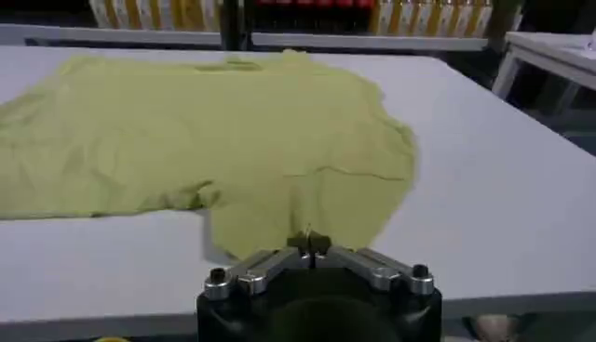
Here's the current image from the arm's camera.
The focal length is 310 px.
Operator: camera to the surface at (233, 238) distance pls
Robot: 224 mm
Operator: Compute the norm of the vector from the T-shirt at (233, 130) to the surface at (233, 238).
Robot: 172 mm
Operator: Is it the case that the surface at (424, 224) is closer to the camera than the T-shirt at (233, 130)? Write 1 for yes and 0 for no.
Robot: 1
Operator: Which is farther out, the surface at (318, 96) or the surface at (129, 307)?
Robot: the surface at (318, 96)
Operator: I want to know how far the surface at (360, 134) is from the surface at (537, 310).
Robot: 231 mm
